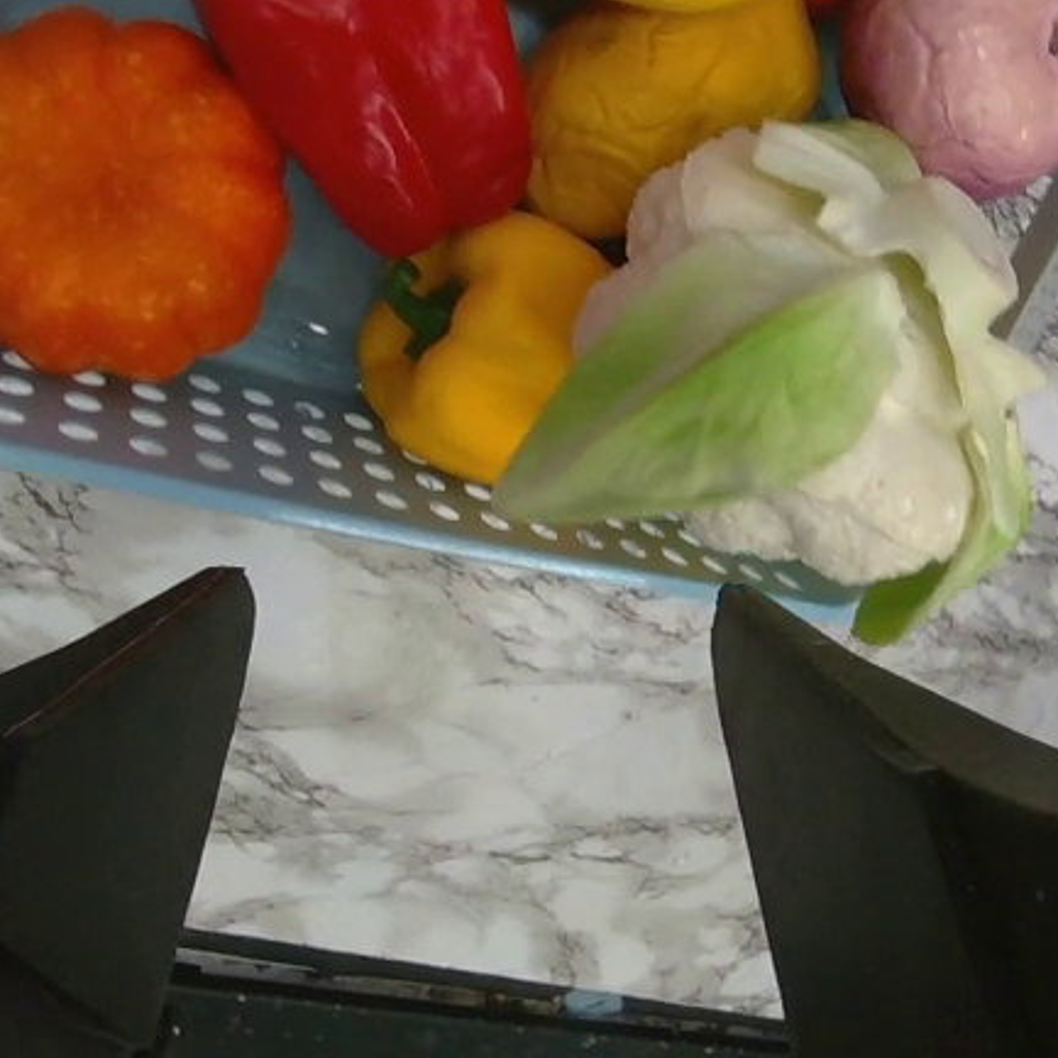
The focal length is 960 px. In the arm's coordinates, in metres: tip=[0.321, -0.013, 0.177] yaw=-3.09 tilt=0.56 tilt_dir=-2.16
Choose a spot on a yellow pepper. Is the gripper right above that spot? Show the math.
Yellow pepper: pixel (467, 338)
Spot straight below the gripper: (305, 335)
Error right in the picture ~ 0.031 m
Error up in the picture ~ 0.012 m
Picture right, in the arm's axes = (cos(yaw), sin(yaw)) = (cos(-3.09), sin(-3.09)) = (-0.999, -0.052)
Picture up, in the arm's axes = (-sin(yaw), cos(yaw)) = (0.052, -0.999)
Move = error right * picture right + error up * picture up = 0.031 * (-0.999, -0.052) + 0.012 * (0.052, -0.999) = (-0.030, -0.014) m
New position = tip + move = (0.321, -0.013) + (-0.030, -0.014) = (0.291, -0.027) m
Distance to move = sqrt((-0.030)**2 + (-0.014)**2) = 0.033 m
Lined up (within 0.02 m)? 0.033 >= 0.02, so no
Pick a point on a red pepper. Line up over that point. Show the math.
Red pepper: pixel (348, 1)
Spot straight below the gripper: (305, 335)
Error right in the picture ~ 0.006 m
Error up in the picture ~ 0.088 m
Picture right, in the arm's axes = (cos(yaw), sin(yaw)) = (cos(-3.09), sin(-3.09)) = (-0.999, -0.052)
Picture up, in the arm's axes = (-sin(yaw), cos(yaw)) = (0.052, -0.999)
Move = error right * picture right + error up * picture up = 0.006 * (-0.999, -0.052) + 0.088 * (0.052, -0.999) = (-0.001, -0.088) m
New position = tip + move = (0.321, -0.013) + (-0.001, -0.088) = (0.320, -0.101) m
Distance to move = sqrt((-0.001)**2 + (-0.088)**2) = 0.088 m
Lined up before moving (within 0.02 m)? 0.088 >= 0.02, so no
